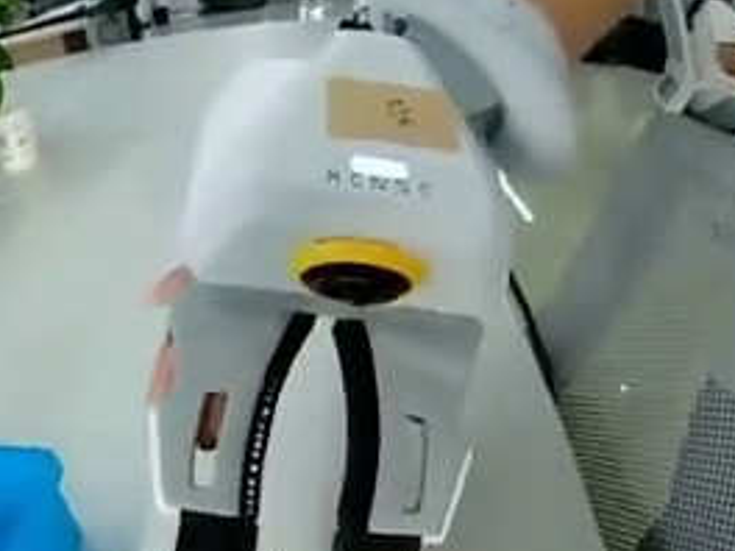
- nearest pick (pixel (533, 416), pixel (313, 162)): pixel (313, 162)
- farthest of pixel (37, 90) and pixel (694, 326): pixel (37, 90)
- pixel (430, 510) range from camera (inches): 6
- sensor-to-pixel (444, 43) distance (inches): 5
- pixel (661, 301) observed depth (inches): 12
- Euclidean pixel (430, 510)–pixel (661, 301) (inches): 8
